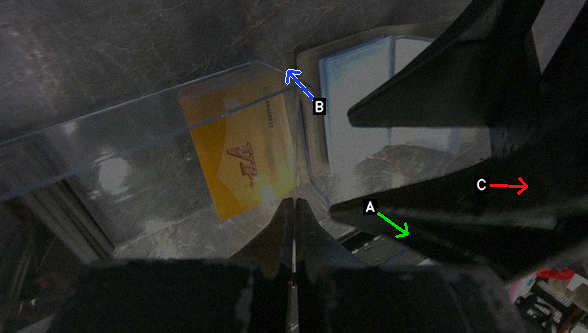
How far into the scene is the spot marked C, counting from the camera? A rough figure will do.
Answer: 3 inches.
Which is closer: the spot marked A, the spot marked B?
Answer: The spot marked A.
